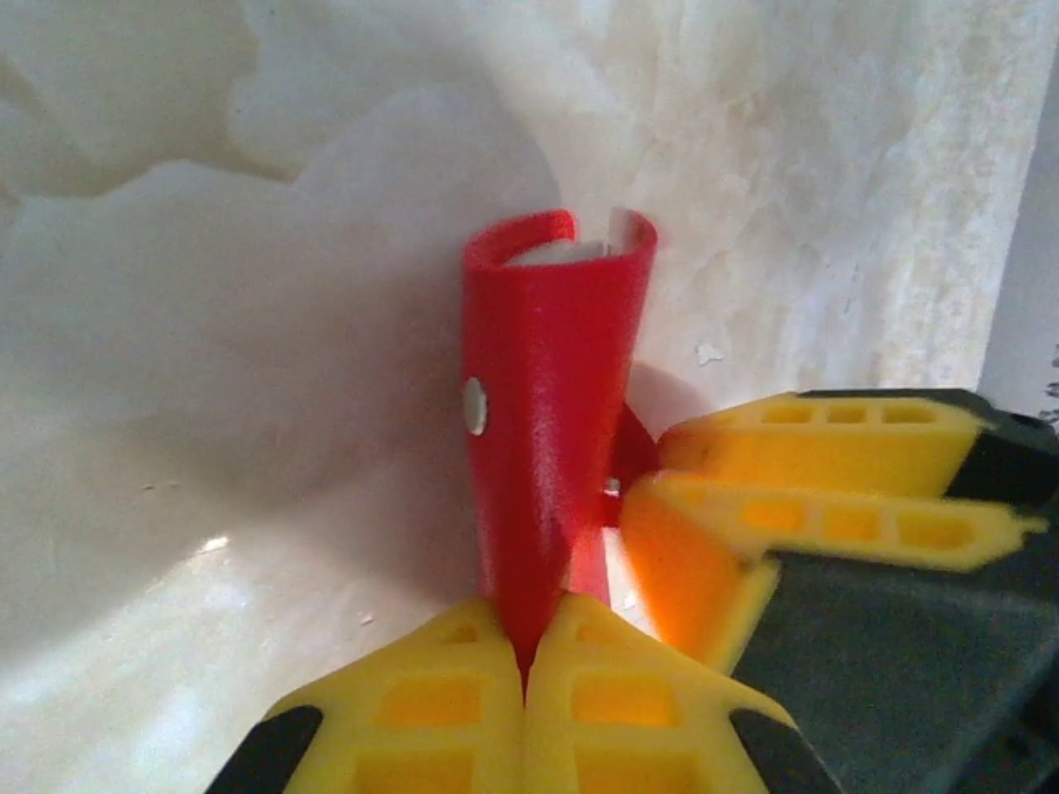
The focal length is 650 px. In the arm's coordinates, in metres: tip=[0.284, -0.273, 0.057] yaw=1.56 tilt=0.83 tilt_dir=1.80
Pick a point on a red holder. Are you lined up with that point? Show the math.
Red holder: at (546, 416)
Where the gripper would land if it went straight down: (360, 541)
Error right in the picture: about 0.000 m
Error up in the picture: about 0.034 m
Picture right, in the arm's axes = (cos(yaw), sin(yaw)) = (cos(1.56), sin(1.56)) = (0.011, 1.000)
Picture up, in the arm's axes = (-sin(yaw), cos(yaw)) = (-1.000, 0.011)
Move = error right * picture right + error up * picture up = 0.000 * (0.011, 1.000) + 0.034 * (-1.000, 0.011) = (-0.034, 0.000) m
Goal = tip + move = (0.284, -0.273) + (-0.034, 0.000) = (0.250, -0.273) m
Length of the move = sqrt((-0.034)^2 + 0.000^2) = 0.034 m
Lined up (within 0.02 m)? 0.034 >= 0.02, so no
